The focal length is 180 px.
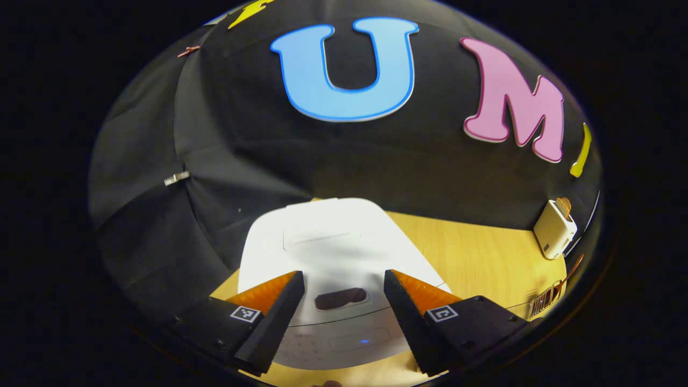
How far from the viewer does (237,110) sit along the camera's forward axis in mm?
395

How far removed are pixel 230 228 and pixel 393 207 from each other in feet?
2.133

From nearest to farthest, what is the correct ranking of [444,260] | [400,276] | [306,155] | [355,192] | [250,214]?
[400,276]
[444,260]
[306,155]
[355,192]
[250,214]

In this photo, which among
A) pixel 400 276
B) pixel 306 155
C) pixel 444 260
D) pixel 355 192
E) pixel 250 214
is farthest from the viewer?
pixel 250 214

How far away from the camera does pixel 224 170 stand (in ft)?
1.712

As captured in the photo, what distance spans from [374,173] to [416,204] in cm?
16.7

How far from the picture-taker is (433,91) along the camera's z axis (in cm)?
23.4

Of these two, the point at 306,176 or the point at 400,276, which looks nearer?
the point at 400,276

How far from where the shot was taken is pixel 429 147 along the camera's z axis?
1.078 feet

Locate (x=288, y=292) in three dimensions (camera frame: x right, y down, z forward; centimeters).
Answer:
(-4.0, 7.9, 10.4)

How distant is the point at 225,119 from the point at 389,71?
528mm

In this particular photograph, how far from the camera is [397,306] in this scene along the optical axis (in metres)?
0.098

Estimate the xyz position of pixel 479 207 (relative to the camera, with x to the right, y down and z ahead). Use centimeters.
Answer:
(40.3, 3.3, 39.5)

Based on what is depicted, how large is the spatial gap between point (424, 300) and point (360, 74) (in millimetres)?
392

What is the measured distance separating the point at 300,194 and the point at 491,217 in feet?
2.288

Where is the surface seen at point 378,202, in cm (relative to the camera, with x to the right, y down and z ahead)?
(10.9, 1.8, 53.0)

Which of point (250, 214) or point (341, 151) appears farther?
point (250, 214)

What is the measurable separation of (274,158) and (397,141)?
37.3cm

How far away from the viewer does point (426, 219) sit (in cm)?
53.3

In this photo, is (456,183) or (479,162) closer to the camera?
(479,162)

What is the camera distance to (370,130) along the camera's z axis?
1.143ft

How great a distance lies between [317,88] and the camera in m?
0.302

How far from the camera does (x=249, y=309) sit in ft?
0.213
